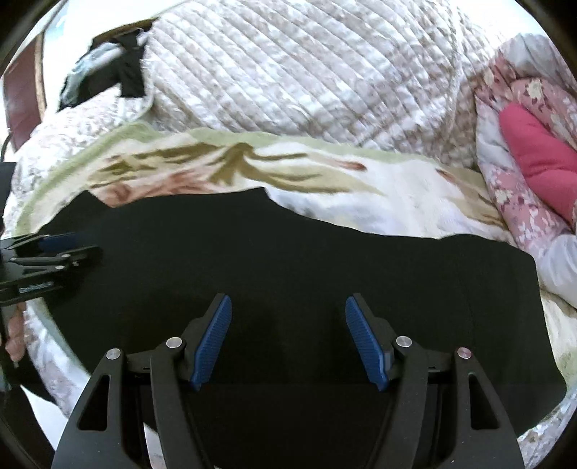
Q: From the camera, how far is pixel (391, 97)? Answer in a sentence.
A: From the viewpoint of this photo, pixel (391, 97) is 34.5 cm away.
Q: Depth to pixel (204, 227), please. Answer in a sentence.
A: Along the camera's viewing axis, pixel (204, 227) is 19.5 cm out.
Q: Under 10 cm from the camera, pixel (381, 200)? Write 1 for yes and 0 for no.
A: 0
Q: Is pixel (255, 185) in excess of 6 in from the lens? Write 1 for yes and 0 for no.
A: 1
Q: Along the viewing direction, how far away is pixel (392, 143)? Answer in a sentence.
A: Measured from the camera, pixel (392, 143) is 39.9 cm away.
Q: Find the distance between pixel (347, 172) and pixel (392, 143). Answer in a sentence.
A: The real-world distance between pixel (347, 172) and pixel (392, 143) is approximately 21.3 cm.
